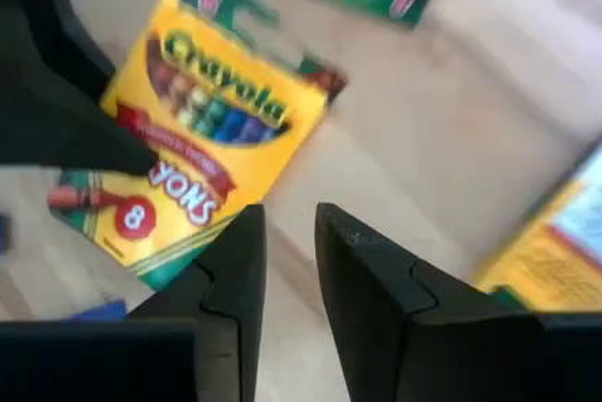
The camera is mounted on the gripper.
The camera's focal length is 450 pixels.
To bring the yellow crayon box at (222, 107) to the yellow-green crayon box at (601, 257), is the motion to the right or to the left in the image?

right

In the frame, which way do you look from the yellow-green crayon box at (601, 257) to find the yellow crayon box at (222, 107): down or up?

up

